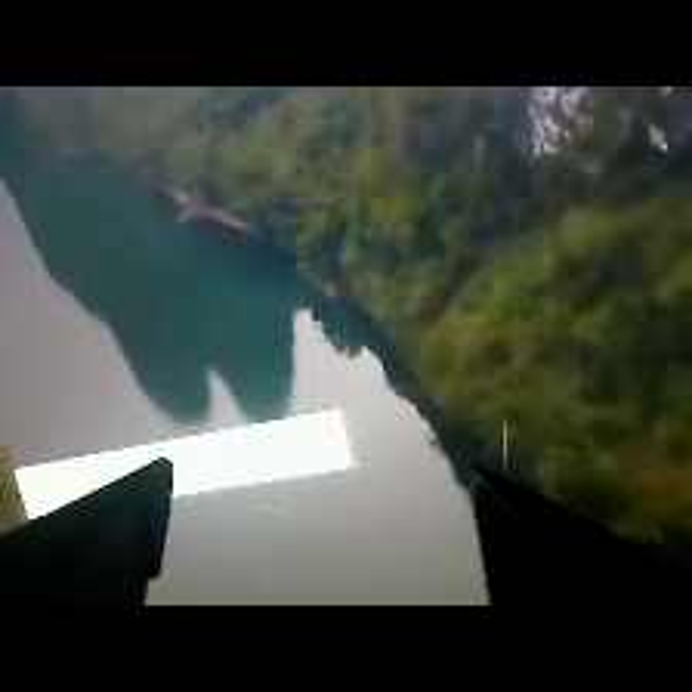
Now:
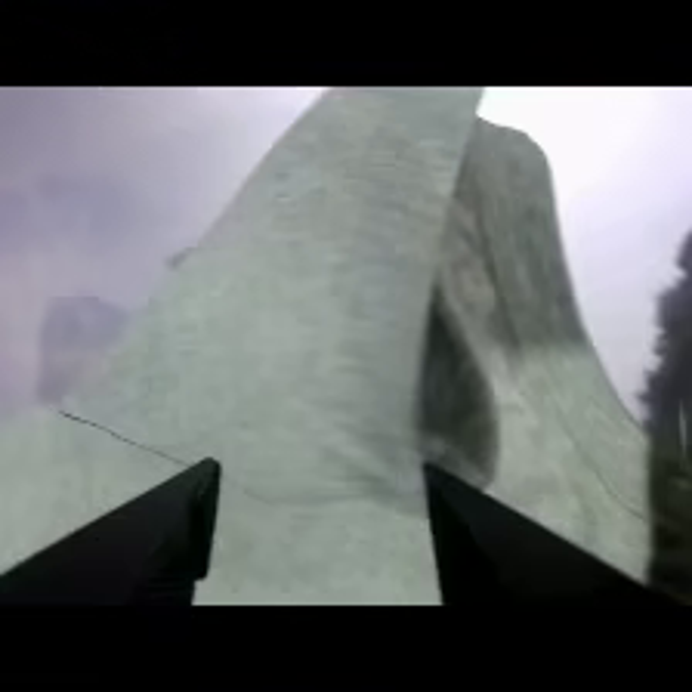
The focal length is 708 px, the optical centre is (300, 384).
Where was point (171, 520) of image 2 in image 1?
on the gripper
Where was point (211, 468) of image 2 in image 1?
on the gripper
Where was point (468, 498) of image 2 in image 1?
on the gripper
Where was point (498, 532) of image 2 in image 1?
on the gripper
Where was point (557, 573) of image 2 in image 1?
on the gripper
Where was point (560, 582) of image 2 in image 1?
on the gripper
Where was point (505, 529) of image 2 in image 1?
on the gripper
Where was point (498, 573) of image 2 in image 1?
on the gripper
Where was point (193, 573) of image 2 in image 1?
on the gripper
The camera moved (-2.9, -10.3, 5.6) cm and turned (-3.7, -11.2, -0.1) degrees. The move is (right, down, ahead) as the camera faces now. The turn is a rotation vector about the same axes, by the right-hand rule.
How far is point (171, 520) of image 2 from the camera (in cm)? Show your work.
Same point in image 1: it moves with the camera, so can't triangulate
Estimated depth ≈ 12.8 cm
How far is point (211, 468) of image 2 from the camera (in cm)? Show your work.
Same point in image 1: it moves with the camera, so can't triangulate
Estimated depth ≈ 15.9 cm
